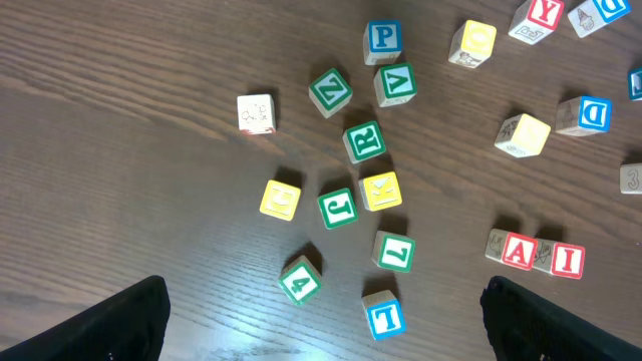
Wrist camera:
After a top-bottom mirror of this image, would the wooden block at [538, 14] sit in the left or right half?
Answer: Right.
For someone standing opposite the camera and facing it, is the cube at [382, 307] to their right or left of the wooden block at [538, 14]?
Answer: Right.
